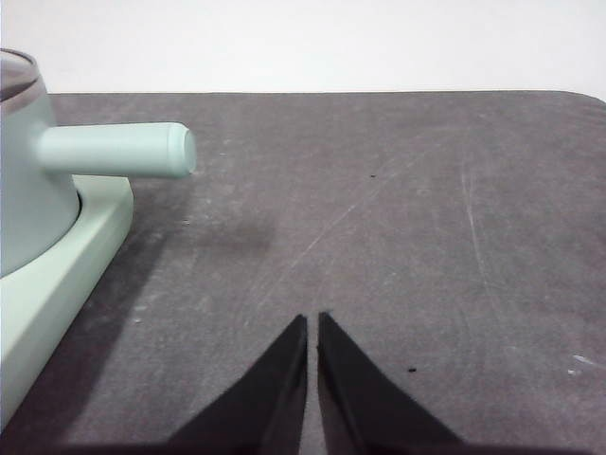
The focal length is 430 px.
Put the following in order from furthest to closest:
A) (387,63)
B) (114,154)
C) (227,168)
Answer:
(387,63) → (227,168) → (114,154)

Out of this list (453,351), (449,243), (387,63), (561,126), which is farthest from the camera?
(387,63)

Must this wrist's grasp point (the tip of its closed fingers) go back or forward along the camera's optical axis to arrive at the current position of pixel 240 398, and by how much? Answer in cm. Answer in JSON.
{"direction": "back", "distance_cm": 4.5}

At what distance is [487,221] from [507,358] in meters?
0.155

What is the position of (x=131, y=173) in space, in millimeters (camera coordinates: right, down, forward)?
(-100, -29, 240)

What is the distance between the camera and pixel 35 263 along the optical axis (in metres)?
0.243

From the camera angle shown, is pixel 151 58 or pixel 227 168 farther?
pixel 151 58

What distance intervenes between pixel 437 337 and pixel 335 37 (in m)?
0.516

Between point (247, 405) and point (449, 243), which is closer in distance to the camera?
point (247, 405)

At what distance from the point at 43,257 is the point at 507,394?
0.900ft

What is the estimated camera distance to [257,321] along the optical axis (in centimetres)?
28.1

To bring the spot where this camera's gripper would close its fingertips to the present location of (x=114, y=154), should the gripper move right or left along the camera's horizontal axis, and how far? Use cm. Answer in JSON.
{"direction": "left", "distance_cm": 10.8}

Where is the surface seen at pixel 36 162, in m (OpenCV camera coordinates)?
(-0.150, -0.035, 0.234)

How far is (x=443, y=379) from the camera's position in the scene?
0.246 meters

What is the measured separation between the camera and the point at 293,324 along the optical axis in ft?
0.373

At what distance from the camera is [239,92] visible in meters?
0.684

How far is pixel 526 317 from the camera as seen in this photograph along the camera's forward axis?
288 mm

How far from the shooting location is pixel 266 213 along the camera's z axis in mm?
390

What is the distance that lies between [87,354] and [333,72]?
1.798 ft

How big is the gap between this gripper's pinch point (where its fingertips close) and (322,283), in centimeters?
18.9

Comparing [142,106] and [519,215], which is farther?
[142,106]

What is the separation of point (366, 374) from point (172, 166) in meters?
0.183

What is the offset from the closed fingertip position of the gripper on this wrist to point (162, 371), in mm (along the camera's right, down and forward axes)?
(-87, 55, 126)

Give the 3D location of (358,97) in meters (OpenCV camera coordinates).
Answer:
(0.075, -0.203, 0.672)

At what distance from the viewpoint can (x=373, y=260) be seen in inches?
13.23

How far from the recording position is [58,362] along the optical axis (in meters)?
0.253

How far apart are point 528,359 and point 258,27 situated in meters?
0.571
